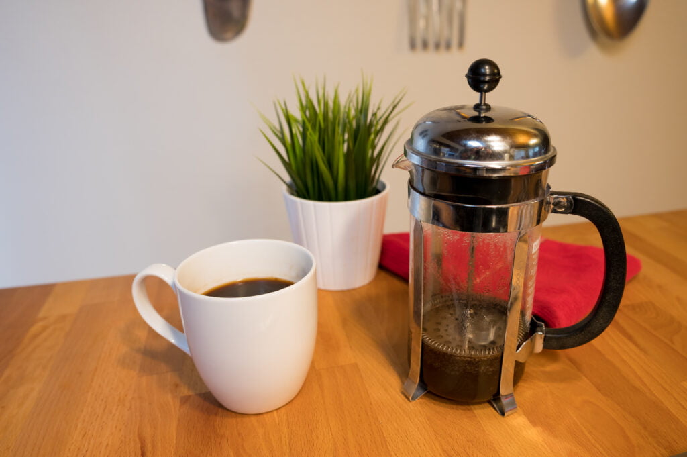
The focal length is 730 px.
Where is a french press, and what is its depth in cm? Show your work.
Position in the image: (487, 249)
Endpoints: (487, 59), (501, 413)
Size in the image = √((501 − 487)² + (413 − 59)²) = 354 px
Physical size ≈ 24.3 cm
Depth = focal length × physical size ÷ size in the image = 730 × 24.3 ÷ 354 = 50.1 cm
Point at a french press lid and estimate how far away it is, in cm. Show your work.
Position in the image: (480, 135)
Endpoints: (411, 133), (550, 139)
Size in the image = √((550 − 411)² + (139 − 133)²) = 139 px
Physical size ≈ 8.7 cm
Depth = focal length × physical size ÷ size in the image = 730 × 8.7 ÷ 139 = 45.7 cm
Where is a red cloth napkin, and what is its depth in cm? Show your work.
Position in the image: (552, 277)
Endpoints: (381, 254), (632, 277)
Size in the image = √((632 − 381)² + (277 − 254)²) = 252 px
Physical size ≈ 21.9 cm
Depth = focal length × physical size ÷ size in the image = 730 × 21.9 ÷ 252 = 63.4 cm
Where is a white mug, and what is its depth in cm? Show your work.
Position in the image: (241, 325)
Endpoints: (188, 257), (299, 389)
Size in the image = √((299 − 188)² + (389 − 257)²) = 172 px
Physical size ≈ 11.9 cm
Depth = focal length × physical size ÷ size in the image = 730 × 11.9 ÷ 172 = 50.5 cm
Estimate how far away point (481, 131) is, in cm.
44.8
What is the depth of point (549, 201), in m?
0.48
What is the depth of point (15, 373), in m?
0.57
